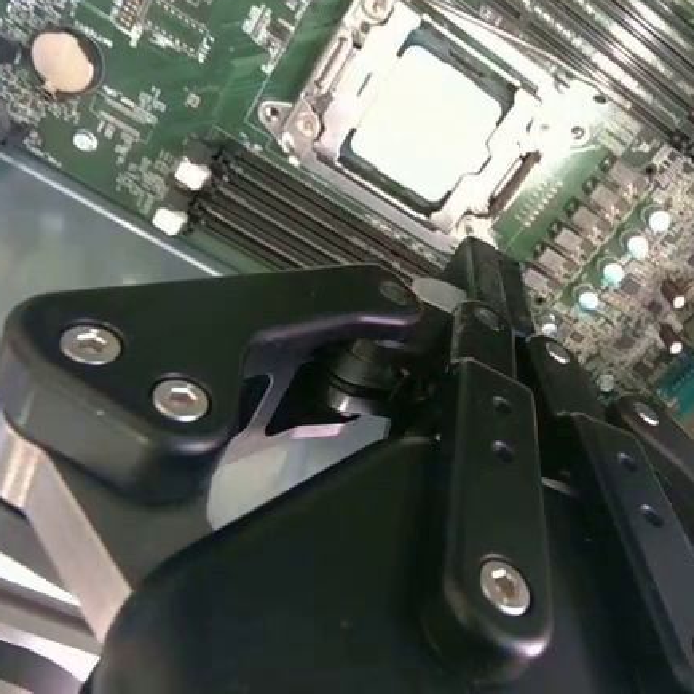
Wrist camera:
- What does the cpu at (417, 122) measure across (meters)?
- 0.043 meters.
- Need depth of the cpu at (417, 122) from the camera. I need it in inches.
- 8.7 inches.
